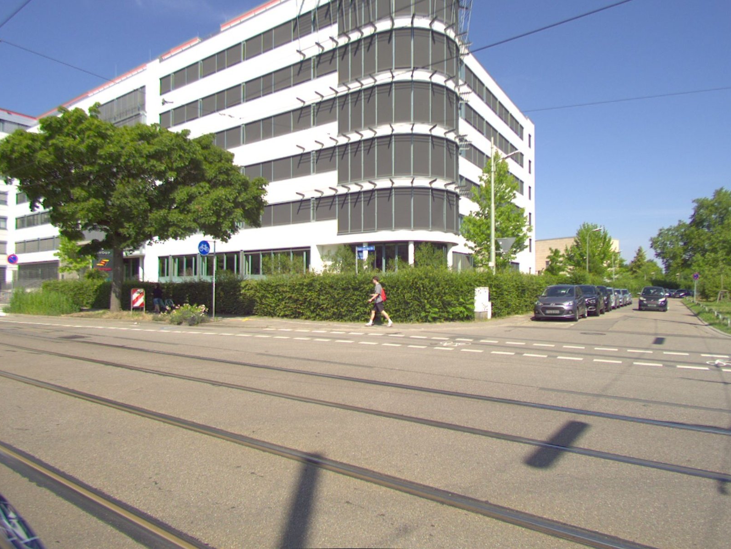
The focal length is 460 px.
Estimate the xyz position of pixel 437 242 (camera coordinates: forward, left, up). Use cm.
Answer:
(2737, -428, 188)

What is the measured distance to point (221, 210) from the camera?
17938 millimetres

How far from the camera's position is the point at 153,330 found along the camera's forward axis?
645 inches

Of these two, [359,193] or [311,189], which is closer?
[359,193]

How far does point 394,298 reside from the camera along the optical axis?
17.7 meters

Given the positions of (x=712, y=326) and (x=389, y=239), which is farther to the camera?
(x=389, y=239)

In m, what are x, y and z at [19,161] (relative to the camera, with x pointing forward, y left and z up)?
(20.33, 15.74, 5.00)

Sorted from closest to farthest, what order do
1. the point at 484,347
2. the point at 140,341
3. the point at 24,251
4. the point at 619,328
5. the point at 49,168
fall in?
the point at 484,347 < the point at 140,341 < the point at 619,328 < the point at 49,168 < the point at 24,251

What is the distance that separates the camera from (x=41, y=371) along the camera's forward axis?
802cm

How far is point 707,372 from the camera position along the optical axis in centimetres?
809

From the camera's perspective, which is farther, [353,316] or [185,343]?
[353,316]

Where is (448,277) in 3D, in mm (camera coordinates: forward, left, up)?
(18463, -3357, -106)

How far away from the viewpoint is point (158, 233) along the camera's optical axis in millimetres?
17933

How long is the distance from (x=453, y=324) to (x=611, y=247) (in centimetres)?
7020

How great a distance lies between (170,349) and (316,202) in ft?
65.2

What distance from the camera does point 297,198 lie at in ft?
101

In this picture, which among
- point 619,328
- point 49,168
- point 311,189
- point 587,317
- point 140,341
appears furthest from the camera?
point 311,189

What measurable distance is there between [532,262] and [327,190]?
1396 inches

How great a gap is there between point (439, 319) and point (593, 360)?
341 inches

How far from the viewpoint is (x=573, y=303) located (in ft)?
61.2

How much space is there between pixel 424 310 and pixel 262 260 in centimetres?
1799

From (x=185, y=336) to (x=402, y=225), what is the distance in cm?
1571

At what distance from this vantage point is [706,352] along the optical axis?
10341 mm
